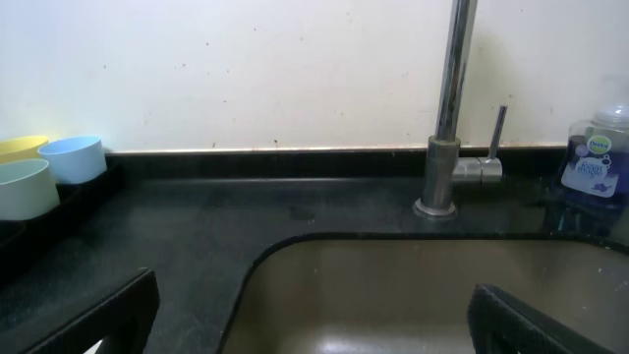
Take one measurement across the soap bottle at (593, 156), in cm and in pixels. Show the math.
True span ≈ 12.1 cm
Edges: (593, 116), (593, 206)
Span in pixels = 206 - 116 = 90 px
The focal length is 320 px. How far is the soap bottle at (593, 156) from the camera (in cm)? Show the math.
Distance = focal length · true span / span in pixels = 320 · 12.1 / 90 = 43.0 cm
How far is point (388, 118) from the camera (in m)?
0.489
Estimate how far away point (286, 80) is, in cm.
47.1
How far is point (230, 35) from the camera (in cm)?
44.7
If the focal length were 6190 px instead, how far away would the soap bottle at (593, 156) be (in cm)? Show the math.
Distance = focal length · true span / span in pixels = 6190 · 12.1 / 90 = 832.2 cm
